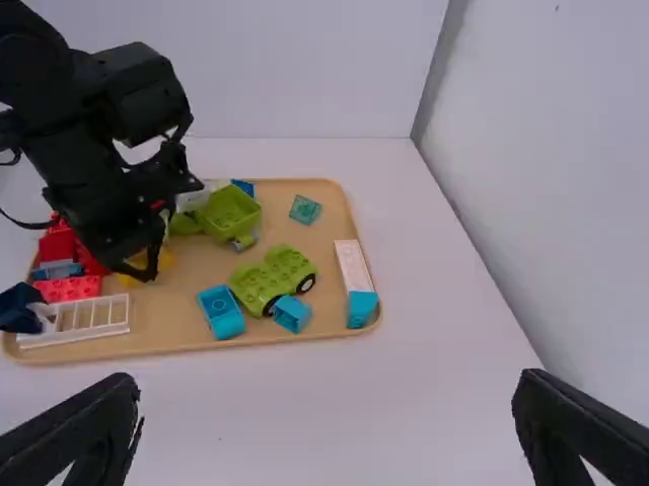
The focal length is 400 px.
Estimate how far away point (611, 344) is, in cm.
38.2
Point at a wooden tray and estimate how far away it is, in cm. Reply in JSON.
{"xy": [167, 321], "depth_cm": 41.5}
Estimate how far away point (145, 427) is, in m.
0.34
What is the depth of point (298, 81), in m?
0.63
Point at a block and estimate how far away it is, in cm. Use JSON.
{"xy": [305, 212], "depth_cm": 54.0}
